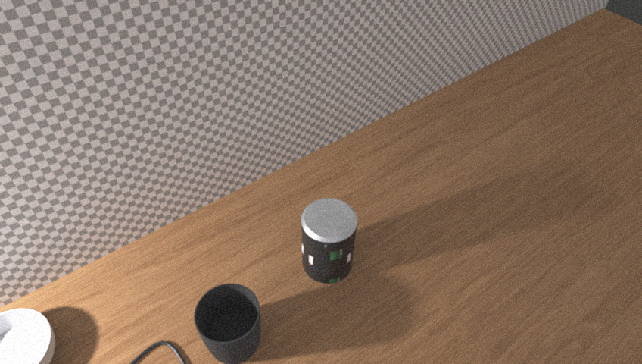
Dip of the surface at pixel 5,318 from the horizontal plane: 83°
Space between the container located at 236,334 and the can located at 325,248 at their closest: 94 mm
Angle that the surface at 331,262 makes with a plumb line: 0°
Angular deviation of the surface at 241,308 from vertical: 6°
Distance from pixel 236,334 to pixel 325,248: 163 mm
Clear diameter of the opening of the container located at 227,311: 75 mm
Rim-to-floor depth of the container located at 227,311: 68 mm
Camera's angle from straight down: 42°
